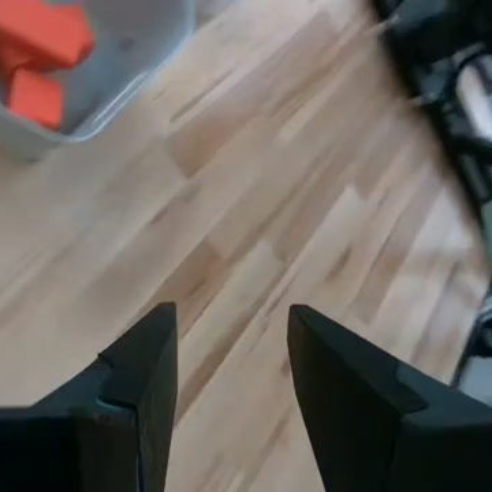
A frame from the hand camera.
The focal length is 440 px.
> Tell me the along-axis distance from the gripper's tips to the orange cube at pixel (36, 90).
0.192 meters
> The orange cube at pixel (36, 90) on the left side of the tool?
yes
